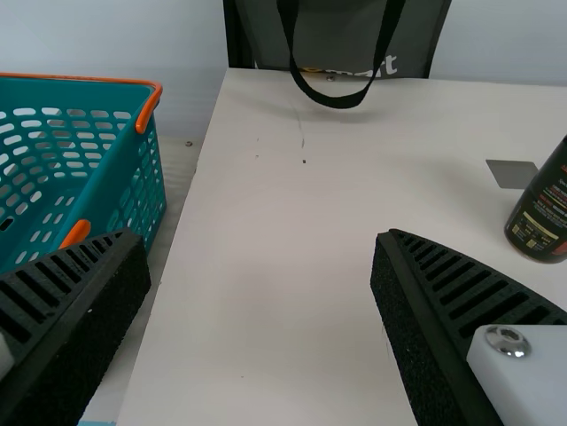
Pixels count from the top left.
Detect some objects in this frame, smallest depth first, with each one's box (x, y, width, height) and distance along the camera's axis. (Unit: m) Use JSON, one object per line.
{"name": "black bottle", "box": [505, 137, 62, 127], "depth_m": 0.315}
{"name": "gray square sticker", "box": [486, 160, 53, 30], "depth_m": 0.417}
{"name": "black tote bag", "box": [237, 0, 213, 109], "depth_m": 0.440}
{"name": "teal plastic basket", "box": [0, 75, 166, 197], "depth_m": 0.523}

